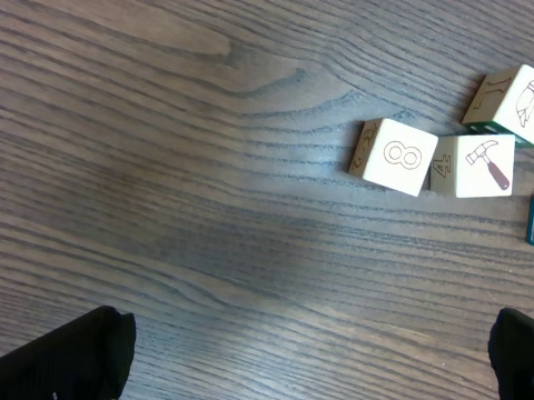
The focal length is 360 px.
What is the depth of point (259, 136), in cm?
18.9
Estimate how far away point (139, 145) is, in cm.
18.3
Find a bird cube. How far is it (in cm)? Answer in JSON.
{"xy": [520, 100], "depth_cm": 17.1}
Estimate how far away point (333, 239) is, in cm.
20.2
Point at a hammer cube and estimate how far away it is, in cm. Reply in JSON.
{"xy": [472, 162], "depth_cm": 17.3}
